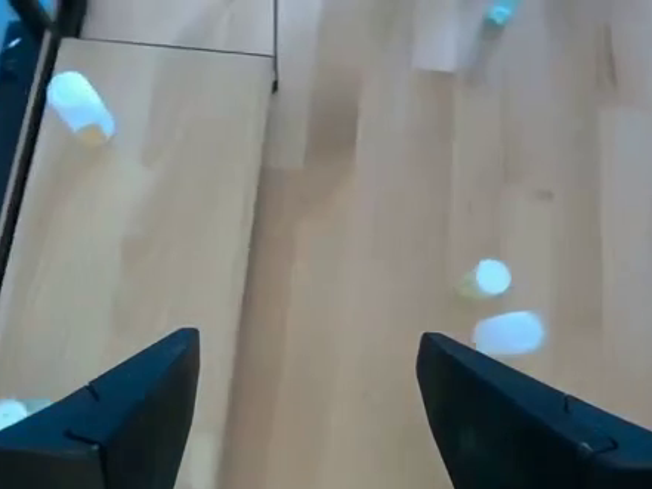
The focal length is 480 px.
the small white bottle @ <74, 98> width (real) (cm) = 3.3
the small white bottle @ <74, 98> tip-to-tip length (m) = 0.067
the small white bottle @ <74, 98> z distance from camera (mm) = 359
